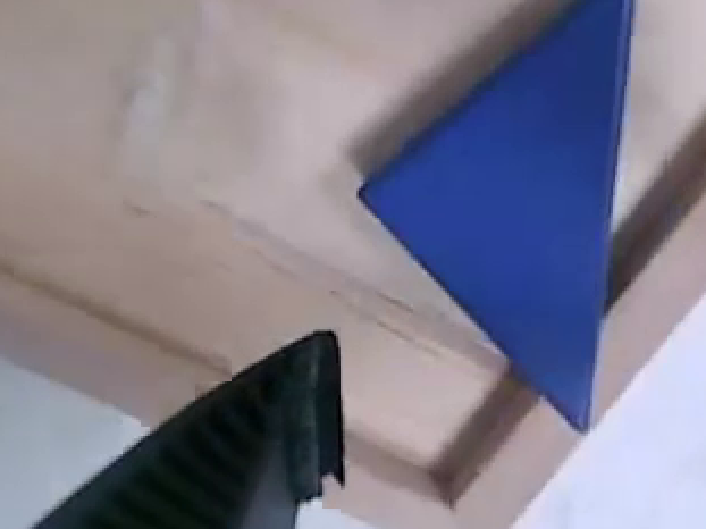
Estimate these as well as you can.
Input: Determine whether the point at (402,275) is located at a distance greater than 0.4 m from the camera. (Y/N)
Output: N.
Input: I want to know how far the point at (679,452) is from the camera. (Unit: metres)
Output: 0.173
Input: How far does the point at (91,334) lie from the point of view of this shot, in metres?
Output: 0.163
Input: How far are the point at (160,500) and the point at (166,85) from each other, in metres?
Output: 0.065
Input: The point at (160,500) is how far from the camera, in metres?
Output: 0.096
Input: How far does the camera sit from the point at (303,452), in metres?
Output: 0.112
